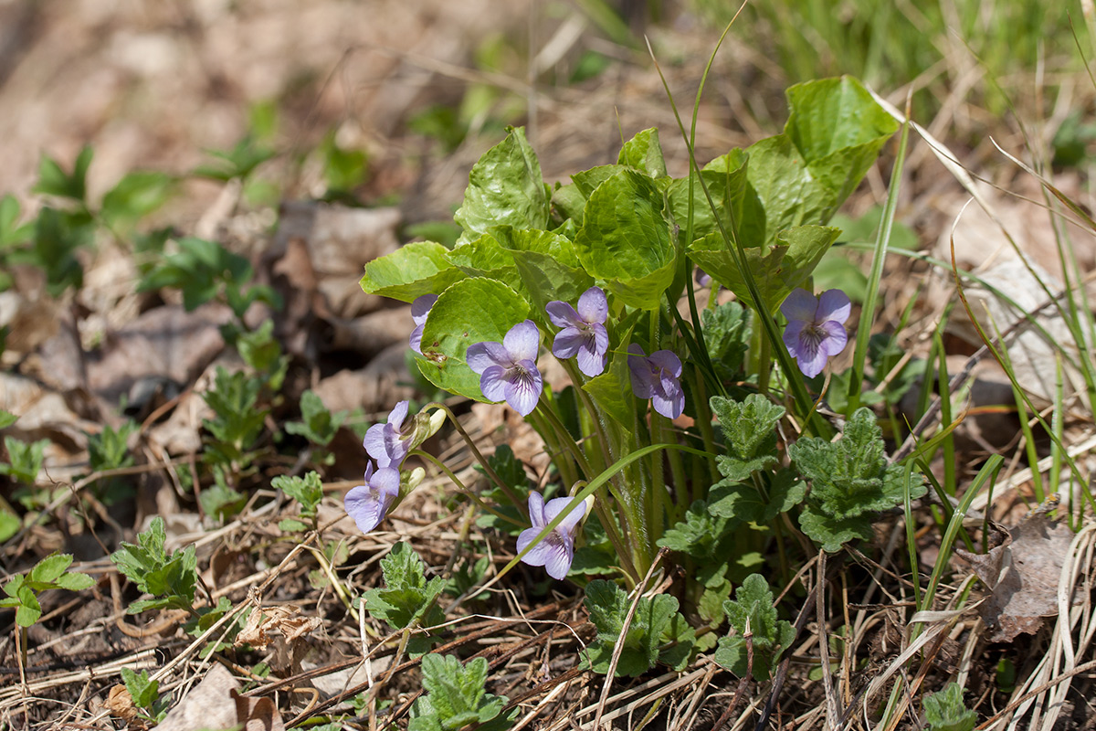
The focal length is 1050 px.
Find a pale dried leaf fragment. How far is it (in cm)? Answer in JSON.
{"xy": [1020, 576], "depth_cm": 29.6}
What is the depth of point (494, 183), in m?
0.285
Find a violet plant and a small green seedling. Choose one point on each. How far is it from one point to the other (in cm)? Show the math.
Violet plant: pixel (650, 354), depth ≈ 27.1 cm
Small green seedling: pixel (848, 482), depth ≈ 27.5 cm
Difference across the image ≈ 6.2 cm
Depth difference = 27.5 - 27.1 = 0.4 cm
Straight-line distance = √(difference across the image² + depth difference²) = √(6.2² + 0.4²) = 6.2 cm
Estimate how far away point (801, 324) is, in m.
0.279
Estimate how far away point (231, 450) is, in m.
0.392
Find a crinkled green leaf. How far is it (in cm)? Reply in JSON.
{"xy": [766, 262], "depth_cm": 26.5}
